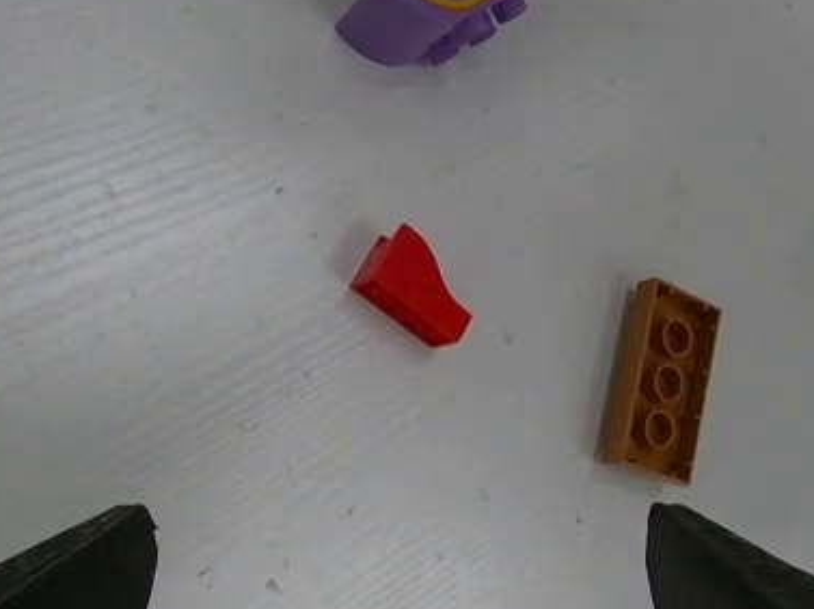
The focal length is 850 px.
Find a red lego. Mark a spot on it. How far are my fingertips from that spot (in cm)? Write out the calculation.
Where the fingertips would meet: at (393, 523), depth ~ 14.9 cm
Red lego: at (400, 279), depth ~ 23.2 cm
Ahead = object depth - fingertip depth = 23.2 - 14.9 = 8.3 cm
Right of the fingertips ~ -0.1 cm
Down from the fingertips ~ -5.8 cm
Straight-line distance = sqrt(ahead**2 + right**2 + down**2) = sqrt(8.3**2 + (-0.1)**2 + (-5.8)**2) = 10.1 cm
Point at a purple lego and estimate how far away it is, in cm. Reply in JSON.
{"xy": [437, 3], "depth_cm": 22.2}
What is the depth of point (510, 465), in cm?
26.4
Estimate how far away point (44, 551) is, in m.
0.118
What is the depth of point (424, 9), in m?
0.220
